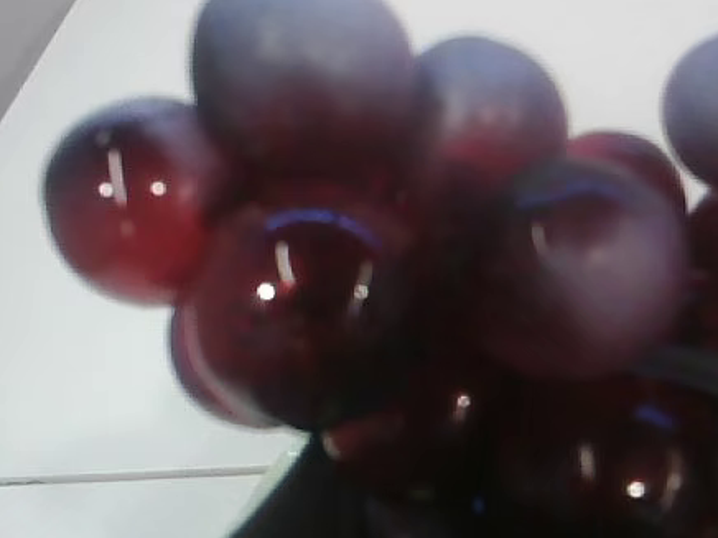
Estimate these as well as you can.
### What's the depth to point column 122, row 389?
~43.3 centimeters

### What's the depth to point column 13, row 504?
~39.3 centimeters

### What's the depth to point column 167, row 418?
~41.7 centimeters

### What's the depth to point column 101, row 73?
~66.1 centimeters

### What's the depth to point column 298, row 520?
~8.3 centimeters

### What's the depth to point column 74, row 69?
~66.7 centimeters

